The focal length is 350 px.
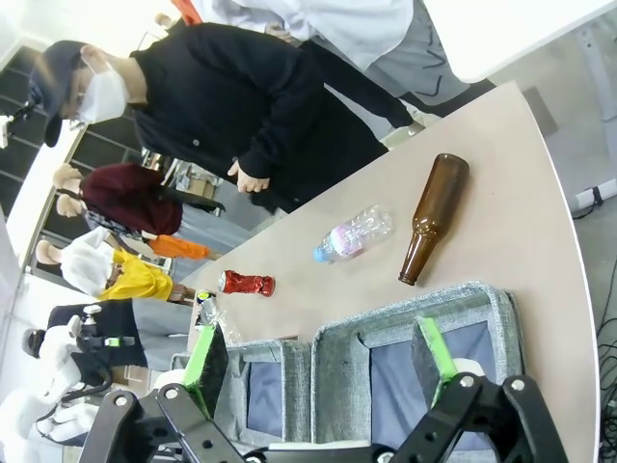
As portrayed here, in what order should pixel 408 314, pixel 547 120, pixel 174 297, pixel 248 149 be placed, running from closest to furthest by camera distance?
pixel 408 314, pixel 248 149, pixel 547 120, pixel 174 297

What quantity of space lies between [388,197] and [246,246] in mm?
528

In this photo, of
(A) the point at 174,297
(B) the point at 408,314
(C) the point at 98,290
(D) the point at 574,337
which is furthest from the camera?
(A) the point at 174,297

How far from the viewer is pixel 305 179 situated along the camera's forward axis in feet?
2.81

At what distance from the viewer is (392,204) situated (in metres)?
0.60

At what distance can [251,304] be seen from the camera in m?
0.89

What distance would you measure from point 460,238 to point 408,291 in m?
0.11

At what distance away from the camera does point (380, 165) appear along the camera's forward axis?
2.157 ft

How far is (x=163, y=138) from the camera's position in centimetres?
77.6

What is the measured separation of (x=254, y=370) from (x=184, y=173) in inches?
146.97

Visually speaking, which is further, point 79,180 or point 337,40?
point 79,180

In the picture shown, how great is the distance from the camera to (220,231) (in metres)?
2.31

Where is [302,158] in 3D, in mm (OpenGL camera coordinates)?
(-17, 196, -820)

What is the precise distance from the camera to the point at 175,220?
6.942 ft

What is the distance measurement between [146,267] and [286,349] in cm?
222.4

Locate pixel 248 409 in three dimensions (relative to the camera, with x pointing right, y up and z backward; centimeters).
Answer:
(-14.0, -38.6, -73.2)

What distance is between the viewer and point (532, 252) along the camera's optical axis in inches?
14.68

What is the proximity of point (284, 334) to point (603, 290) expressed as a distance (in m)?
1.11

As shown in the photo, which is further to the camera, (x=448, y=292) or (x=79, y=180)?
(x=79, y=180)

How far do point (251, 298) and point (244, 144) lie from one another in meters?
0.39

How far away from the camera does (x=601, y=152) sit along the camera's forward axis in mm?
1031

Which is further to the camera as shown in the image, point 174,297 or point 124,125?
point 124,125

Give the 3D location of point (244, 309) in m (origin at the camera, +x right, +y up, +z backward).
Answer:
(-0.173, -0.182, -0.913)
